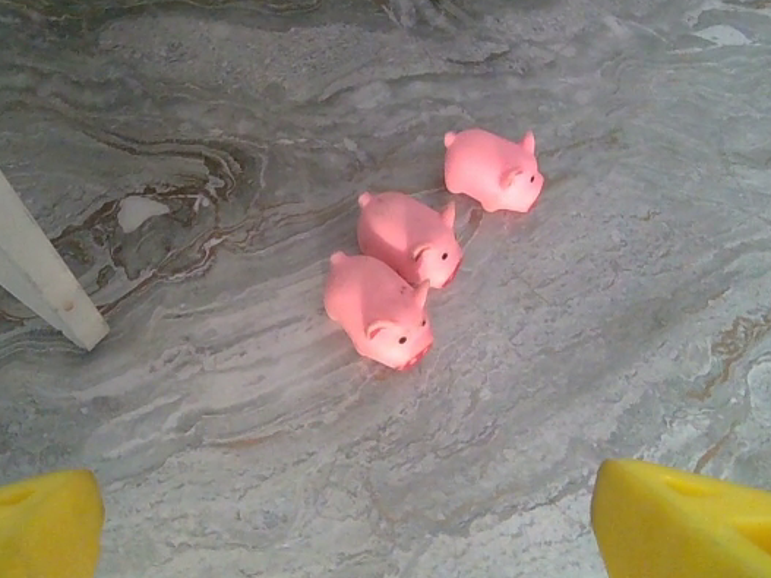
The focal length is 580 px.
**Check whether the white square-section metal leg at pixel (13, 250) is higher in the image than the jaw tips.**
Yes

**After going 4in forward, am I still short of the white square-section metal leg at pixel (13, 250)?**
No

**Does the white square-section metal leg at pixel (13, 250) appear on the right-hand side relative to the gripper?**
No

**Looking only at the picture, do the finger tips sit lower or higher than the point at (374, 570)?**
Higher

